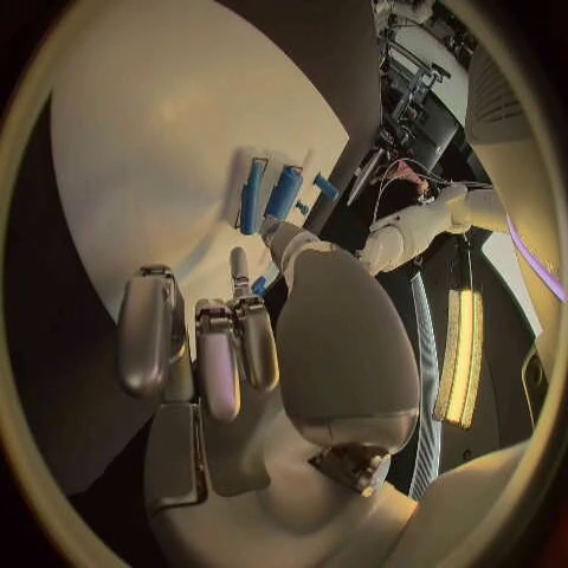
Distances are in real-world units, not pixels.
1. Estimate the distance that separates the spot at pixel x=192, y=148 and the spot at pixel x=197, y=225.
5.2 cm.
2. The spot at pixel x=256, y=271 is how far from the spot at pixel x=258, y=279?
3.8 cm.
3. Find the depth of the spot at pixel x=256, y=271.
30.4 cm.
4. Now find how far the spot at pixel x=249, y=176 is from the spot at pixel x=265, y=156.
1.9 cm.
5. I need to know which is nearer the camera, the spot at pixel x=192, y=148 or the spot at pixel x=258, y=279.
The spot at pixel x=192, y=148.
6. Which lies at a shorter distance from the camera: the spot at pixel x=265, y=156 or the spot at pixel x=147, y=238?
The spot at pixel x=147, y=238.
7. What depth does the camera see the spot at pixel x=249, y=176 at?
11.1 cm.
